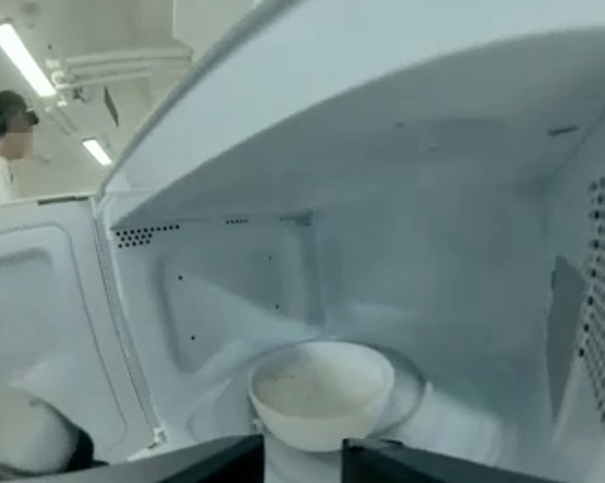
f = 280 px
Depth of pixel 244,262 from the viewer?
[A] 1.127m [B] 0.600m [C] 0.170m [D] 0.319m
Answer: [D]
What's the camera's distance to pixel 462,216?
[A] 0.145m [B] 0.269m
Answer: [B]
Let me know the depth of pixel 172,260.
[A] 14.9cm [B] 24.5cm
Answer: [B]
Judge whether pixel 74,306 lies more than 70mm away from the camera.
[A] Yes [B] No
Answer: [A]
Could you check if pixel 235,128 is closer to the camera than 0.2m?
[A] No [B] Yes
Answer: [B]
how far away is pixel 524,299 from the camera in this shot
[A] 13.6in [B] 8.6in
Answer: [B]
